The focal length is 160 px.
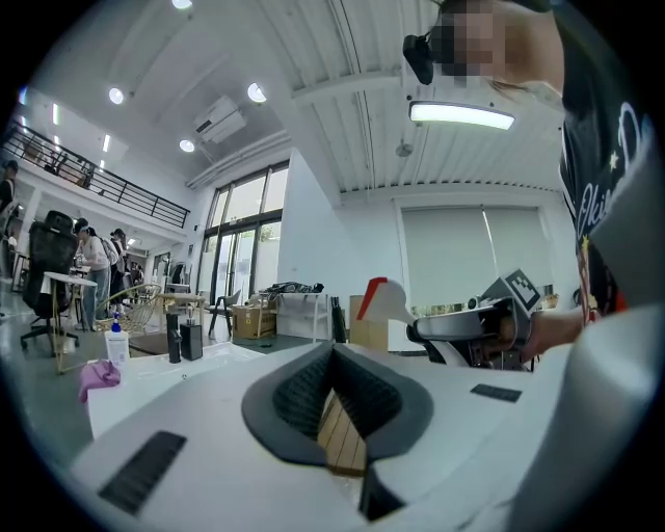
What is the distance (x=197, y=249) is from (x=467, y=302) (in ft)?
23.03

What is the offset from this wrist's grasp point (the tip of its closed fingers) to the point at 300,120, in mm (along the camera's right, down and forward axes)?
(-303, -1454, 1111)

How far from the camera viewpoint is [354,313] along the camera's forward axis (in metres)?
2.39

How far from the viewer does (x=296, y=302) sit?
2514mm

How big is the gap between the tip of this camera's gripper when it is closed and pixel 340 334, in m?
2.43

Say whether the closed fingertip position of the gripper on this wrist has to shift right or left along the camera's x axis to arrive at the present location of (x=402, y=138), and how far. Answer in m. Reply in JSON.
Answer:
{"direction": "right", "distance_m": 0.806}

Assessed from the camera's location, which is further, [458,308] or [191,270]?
[191,270]

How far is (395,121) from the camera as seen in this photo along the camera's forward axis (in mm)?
1345

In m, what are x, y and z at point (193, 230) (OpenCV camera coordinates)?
(-4.675, -1.058, 4.283)

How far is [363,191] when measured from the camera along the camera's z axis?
2.73 meters

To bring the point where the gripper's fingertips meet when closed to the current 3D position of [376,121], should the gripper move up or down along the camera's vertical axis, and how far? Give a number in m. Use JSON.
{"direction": "up", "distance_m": 1.644}

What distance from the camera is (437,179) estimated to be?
2222 mm

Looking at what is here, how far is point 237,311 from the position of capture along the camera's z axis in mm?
2224

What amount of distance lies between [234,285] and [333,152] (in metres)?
3.75

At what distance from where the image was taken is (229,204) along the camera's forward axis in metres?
4.43

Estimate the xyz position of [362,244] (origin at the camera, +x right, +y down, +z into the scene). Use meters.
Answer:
(0.542, -0.284, 2.652)

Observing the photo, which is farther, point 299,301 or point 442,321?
point 299,301

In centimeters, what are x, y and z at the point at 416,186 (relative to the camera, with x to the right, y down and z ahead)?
(153.4, -134.2, 244.7)

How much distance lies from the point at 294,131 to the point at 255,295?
2.64 meters

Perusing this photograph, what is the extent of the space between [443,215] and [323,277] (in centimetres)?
247.8

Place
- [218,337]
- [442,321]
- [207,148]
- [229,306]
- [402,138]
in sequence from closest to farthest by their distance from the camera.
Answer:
[442,321] < [402,138] < [218,337] < [229,306] < [207,148]

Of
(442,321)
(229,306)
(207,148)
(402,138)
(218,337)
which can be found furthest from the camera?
(207,148)

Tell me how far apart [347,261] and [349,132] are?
190.9cm

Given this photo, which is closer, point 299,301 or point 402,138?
point 402,138

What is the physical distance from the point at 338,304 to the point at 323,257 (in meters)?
0.88

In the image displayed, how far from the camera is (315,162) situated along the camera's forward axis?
1810 mm

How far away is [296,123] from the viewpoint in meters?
1.24
